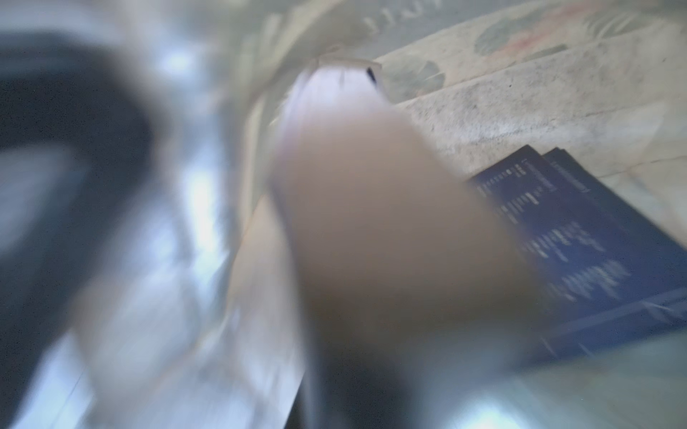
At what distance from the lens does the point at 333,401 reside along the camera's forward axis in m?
0.127

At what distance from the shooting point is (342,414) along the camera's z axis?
12.2 centimetres

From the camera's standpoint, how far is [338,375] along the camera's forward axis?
0.137 meters
